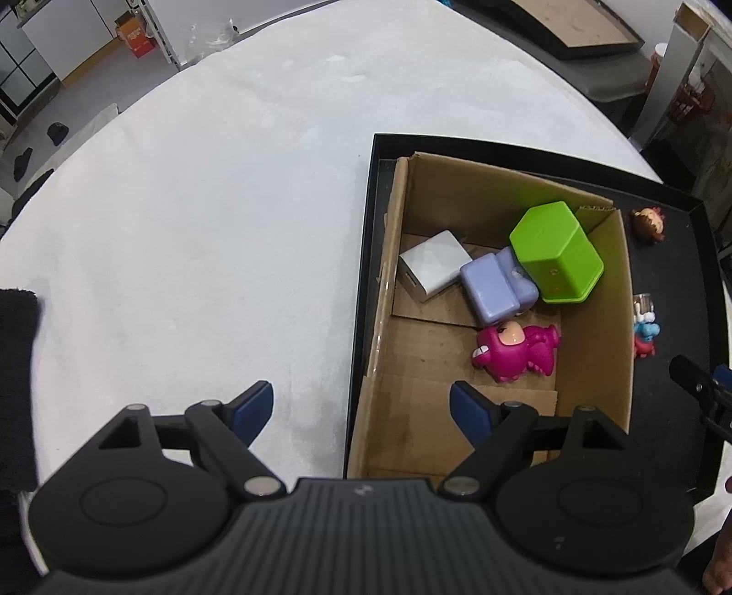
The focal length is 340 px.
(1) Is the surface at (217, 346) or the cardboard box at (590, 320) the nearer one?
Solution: The cardboard box at (590, 320)
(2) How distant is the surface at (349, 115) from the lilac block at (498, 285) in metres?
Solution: Around 0.245 m
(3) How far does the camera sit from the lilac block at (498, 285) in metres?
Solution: Around 0.202 m
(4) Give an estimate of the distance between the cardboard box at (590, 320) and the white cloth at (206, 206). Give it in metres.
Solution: Around 0.343 m
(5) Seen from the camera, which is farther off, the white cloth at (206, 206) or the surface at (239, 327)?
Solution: The white cloth at (206, 206)
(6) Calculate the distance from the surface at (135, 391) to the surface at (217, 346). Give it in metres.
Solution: Around 0.099 m
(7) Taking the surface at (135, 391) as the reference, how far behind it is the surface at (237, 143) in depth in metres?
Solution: Around 0.071 m
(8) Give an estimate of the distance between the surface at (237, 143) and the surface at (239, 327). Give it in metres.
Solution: Around 0.204 m
